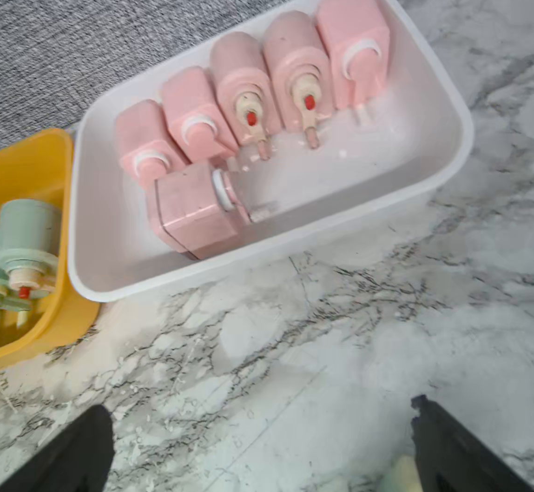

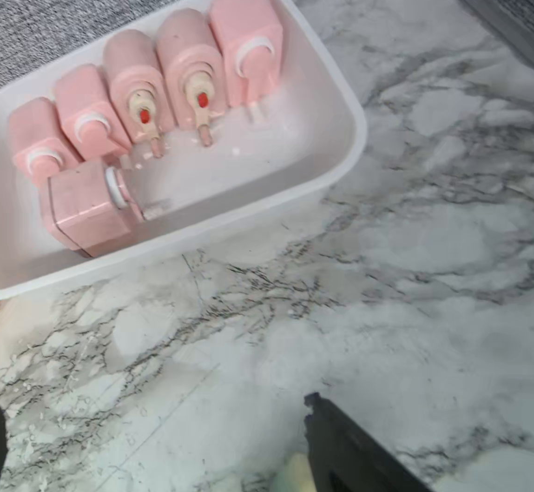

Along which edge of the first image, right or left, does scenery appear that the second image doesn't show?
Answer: left
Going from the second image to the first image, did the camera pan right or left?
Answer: left
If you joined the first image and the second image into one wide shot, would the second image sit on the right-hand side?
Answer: yes
